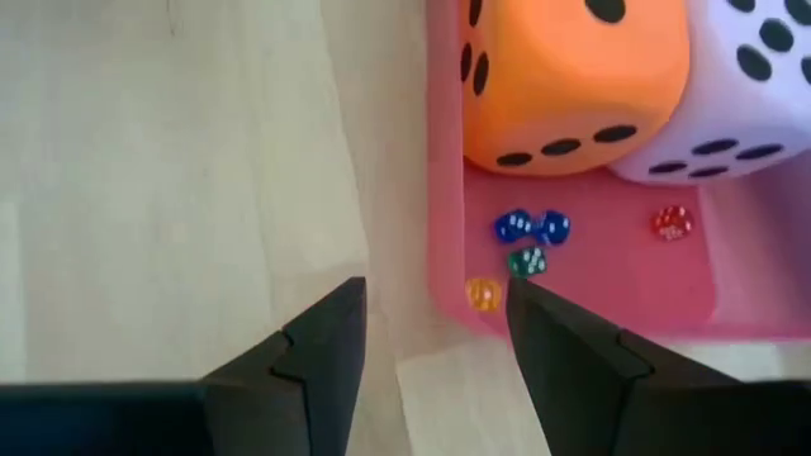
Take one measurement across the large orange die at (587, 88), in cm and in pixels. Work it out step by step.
Real size ≈ 8.5 cm
Edge pixels: (464, 88), (683, 88)
Apparent size = 683 - 464 = 219 px
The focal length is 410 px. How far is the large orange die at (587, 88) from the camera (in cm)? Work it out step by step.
Distance from the camera = focal length · real size / apparent size = 410 · 8.5 / 219 = 15.9 cm
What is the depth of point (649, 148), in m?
0.195
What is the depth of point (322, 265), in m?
0.191
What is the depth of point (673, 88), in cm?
15.8
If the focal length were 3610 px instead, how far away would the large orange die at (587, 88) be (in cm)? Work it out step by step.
Distance from the camera = focal length · real size / apparent size = 3610 · 8.5 / 219 = 140.1 cm
